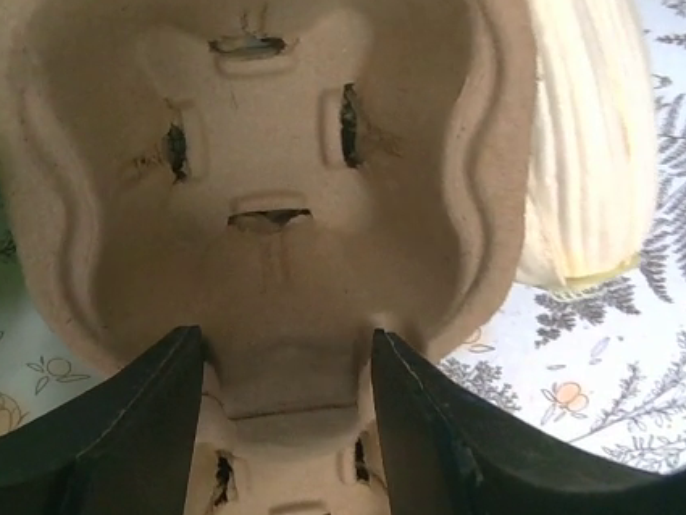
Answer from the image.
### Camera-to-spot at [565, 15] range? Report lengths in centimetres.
15.7cm.

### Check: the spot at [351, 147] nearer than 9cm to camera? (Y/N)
N.

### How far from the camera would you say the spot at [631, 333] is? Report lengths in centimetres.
24.9cm.

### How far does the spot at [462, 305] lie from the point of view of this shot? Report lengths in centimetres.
14.6cm.

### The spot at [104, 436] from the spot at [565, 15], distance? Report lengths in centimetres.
14.1cm.

